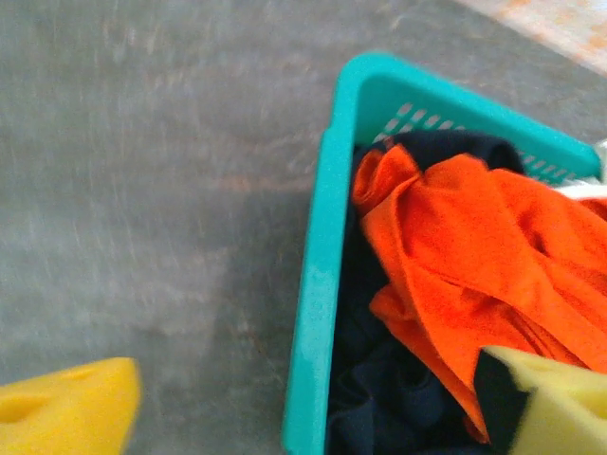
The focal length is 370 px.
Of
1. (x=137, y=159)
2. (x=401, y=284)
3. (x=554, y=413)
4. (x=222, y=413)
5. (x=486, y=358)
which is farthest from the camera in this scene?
(x=137, y=159)

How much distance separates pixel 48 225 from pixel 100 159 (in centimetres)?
5.1

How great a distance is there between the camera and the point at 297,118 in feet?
1.00

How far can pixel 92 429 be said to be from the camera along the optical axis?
0.08 m

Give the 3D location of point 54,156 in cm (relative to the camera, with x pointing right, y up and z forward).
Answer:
(-15.1, 4.4, 22.9)

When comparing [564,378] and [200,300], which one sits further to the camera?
[200,300]

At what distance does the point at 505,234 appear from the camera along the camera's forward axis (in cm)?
15.5

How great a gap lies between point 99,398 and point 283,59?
0.30 metres

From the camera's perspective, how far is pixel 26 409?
2.79 inches

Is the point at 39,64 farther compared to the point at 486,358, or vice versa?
the point at 39,64

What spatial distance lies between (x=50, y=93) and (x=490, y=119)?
28.0 cm

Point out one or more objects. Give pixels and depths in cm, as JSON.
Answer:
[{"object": "dark navy t-shirt", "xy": [379, 407], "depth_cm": 16.7}]

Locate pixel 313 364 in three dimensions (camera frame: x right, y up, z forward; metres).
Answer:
(0.006, -0.053, 0.146)

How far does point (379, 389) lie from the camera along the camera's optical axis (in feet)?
0.56

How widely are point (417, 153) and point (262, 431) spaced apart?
0.626 feet

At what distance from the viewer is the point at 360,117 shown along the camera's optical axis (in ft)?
0.76

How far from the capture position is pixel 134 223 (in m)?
0.24

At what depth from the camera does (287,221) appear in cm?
27.6
